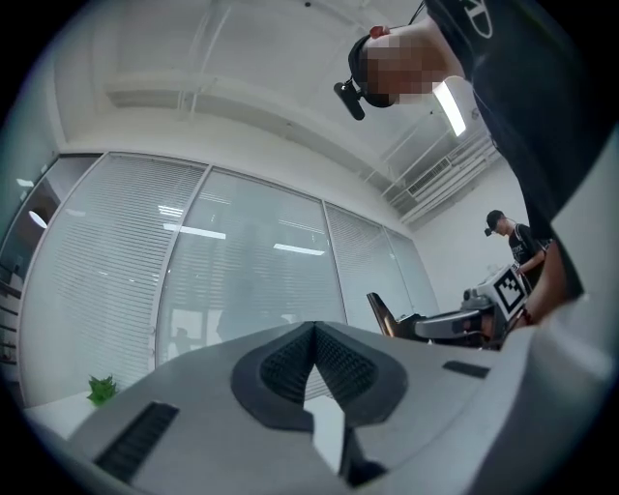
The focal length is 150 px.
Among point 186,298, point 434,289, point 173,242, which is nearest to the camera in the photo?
point 186,298

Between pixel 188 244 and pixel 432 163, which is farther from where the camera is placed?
pixel 432 163

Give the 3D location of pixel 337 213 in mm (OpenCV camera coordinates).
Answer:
(287, -355, 1522)

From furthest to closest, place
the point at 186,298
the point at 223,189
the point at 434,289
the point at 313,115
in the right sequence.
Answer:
the point at 434,289
the point at 313,115
the point at 223,189
the point at 186,298

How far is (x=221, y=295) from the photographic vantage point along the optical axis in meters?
0.641

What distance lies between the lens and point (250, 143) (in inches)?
55.66

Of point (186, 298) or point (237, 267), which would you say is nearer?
point (186, 298)

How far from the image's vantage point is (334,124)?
165.3 cm

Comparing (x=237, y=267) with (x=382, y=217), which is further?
(x=382, y=217)

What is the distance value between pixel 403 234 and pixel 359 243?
1482 millimetres

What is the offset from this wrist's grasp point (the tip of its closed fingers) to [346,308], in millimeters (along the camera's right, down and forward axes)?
(250, 390, 859)

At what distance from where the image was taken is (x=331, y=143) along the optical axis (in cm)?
196.6

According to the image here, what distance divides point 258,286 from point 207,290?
266 mm

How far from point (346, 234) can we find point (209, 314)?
1.269 m

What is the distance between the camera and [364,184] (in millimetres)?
2541

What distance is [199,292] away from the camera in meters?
0.587

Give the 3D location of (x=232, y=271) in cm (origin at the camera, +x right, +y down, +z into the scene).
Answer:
(-41.9, 13.5, 72.9)

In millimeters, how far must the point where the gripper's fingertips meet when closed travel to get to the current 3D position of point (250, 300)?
711

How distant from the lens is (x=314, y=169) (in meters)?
1.796

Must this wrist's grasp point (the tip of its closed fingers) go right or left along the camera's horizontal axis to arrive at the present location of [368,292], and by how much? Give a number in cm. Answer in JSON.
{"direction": "right", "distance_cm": 48.6}

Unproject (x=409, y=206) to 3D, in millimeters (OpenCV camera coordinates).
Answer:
(2087, -841, 2669)

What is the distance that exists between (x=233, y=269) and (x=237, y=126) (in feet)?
6.432

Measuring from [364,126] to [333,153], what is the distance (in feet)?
2.092

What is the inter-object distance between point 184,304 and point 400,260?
87.69 inches

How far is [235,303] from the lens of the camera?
658 mm

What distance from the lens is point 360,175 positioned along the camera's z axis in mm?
2492

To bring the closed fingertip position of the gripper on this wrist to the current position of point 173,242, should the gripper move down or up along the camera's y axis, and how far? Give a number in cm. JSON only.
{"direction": "up", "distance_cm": 7.5}
